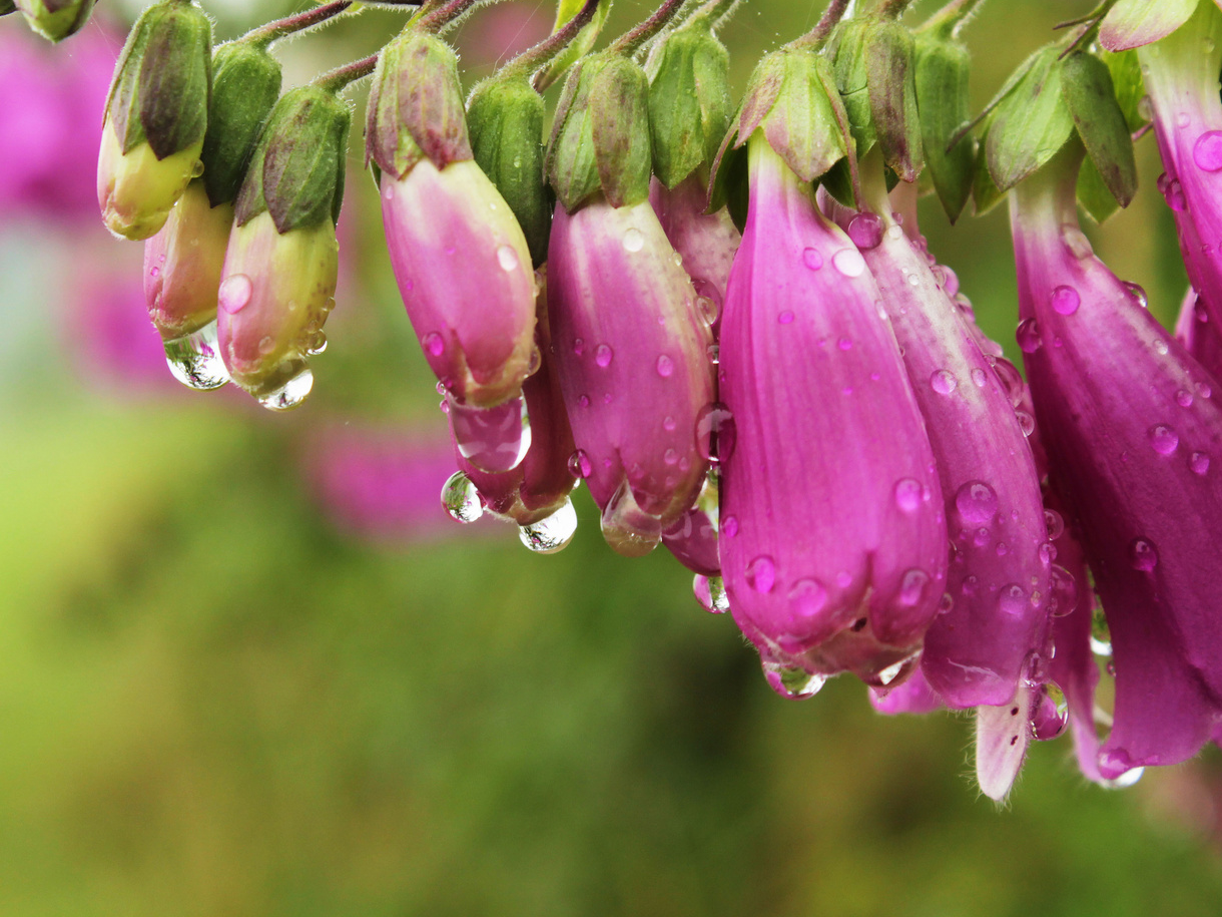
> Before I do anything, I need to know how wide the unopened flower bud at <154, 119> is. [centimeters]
Looks like 0.7 cm.
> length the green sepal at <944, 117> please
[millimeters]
My estimate is 15 mm.
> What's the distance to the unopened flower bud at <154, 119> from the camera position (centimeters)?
The unopened flower bud at <154, 119> sits about 11.7 cm away.
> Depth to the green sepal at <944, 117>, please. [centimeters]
About 13.2 cm.
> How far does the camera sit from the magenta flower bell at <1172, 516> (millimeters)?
Somewhere near 123 mm.
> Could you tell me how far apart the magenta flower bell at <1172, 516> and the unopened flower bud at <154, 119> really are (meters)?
~0.079 m
